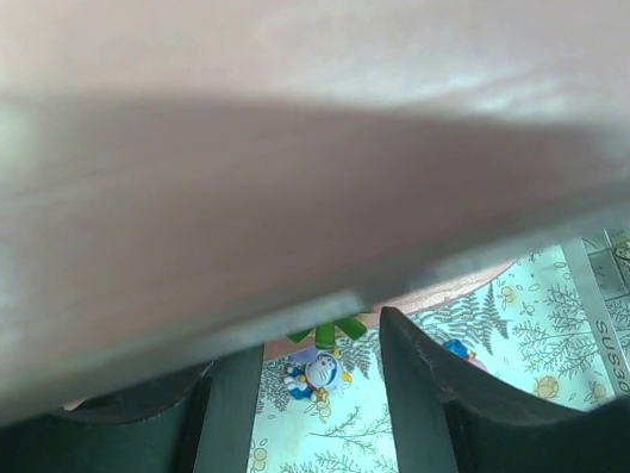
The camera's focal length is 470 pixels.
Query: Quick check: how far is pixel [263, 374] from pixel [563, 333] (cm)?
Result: 25.0 cm.
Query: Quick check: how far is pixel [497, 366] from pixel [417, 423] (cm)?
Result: 31.4 cm.
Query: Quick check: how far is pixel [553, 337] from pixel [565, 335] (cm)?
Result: 1.1 cm.
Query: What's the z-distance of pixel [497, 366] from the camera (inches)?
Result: 14.6 in.
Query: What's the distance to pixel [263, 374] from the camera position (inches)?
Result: 14.3 in.
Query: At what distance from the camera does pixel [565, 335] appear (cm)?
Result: 37.8 cm.
